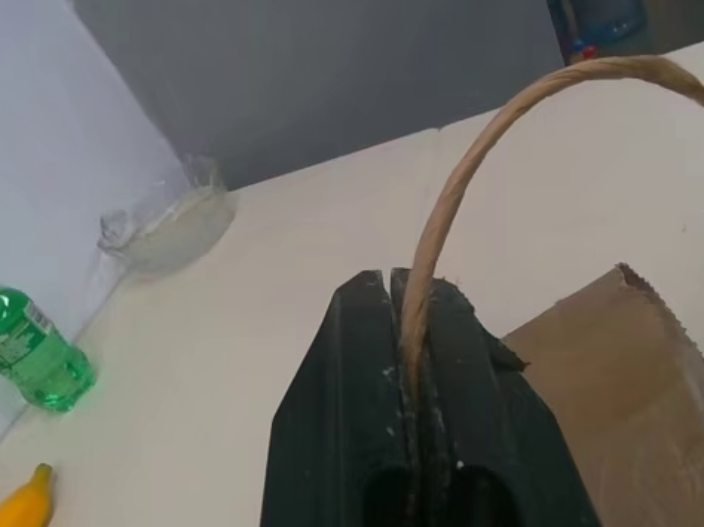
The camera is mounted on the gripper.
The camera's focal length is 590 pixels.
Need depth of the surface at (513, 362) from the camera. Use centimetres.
7.3 cm
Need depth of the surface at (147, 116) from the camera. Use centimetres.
80.5 cm
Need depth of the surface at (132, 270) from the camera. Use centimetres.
67.1 cm
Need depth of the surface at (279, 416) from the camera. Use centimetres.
6.9 cm
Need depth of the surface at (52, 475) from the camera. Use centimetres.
47.6 cm
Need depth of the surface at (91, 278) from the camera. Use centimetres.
67.8 cm
